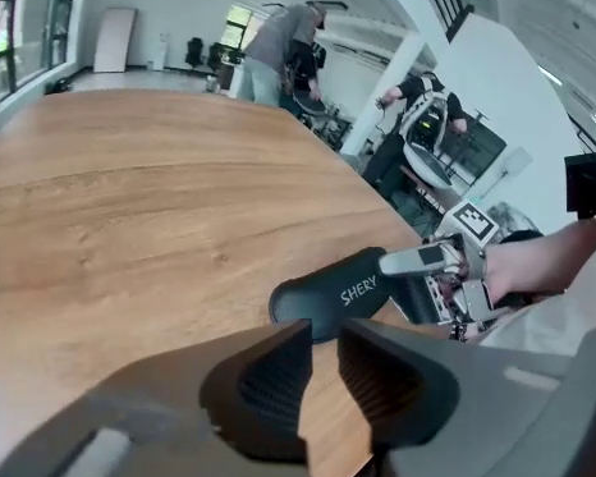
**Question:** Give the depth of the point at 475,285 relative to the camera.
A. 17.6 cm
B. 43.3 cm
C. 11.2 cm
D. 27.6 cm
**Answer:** A

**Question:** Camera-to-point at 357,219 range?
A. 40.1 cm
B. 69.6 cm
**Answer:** A

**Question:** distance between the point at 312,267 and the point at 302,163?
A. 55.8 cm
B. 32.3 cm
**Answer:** B

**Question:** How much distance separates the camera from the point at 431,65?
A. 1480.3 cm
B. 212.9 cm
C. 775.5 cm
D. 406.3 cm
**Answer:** B

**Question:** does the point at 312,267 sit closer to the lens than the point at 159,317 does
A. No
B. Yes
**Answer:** A

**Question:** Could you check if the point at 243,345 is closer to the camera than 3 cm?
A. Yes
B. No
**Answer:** B

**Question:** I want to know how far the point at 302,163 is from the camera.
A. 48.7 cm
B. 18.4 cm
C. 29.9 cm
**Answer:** A

